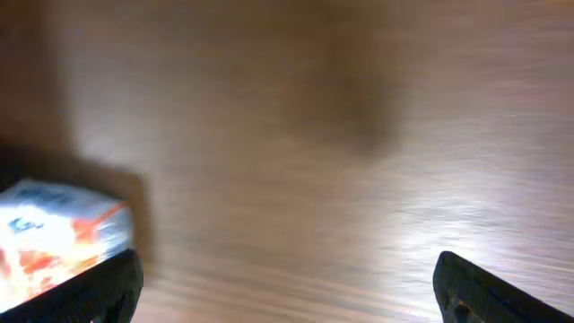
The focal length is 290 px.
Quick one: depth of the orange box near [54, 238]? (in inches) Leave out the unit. 5.2
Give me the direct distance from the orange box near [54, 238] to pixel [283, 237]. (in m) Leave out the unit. 0.107
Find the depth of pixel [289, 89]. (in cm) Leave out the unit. 11.3
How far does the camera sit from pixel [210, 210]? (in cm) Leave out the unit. 14.4
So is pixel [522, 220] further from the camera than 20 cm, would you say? No.
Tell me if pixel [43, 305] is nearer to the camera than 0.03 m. No.
